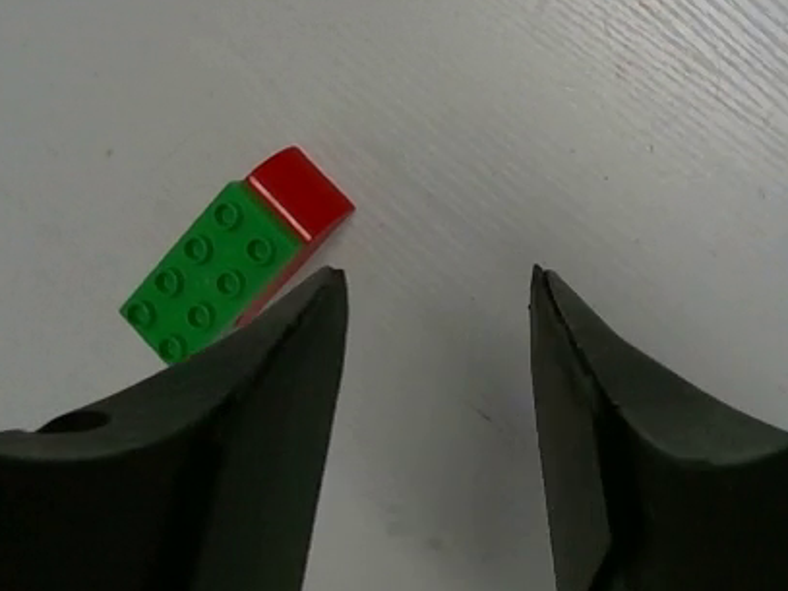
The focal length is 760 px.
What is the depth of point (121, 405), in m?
0.08
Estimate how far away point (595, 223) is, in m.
0.25
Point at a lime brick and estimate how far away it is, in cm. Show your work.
Pixel: (233, 250)
Edge pixels: (175, 244), (243, 307)
Apparent span = √((243 - 175)² + (307 - 244)²) = 93 px
Real span ≈ 3.1 cm
Distance from the camera = focal length × real span / apparent span = 760 × 3.1 / 93 = 25.3 cm
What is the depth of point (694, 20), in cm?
24.3
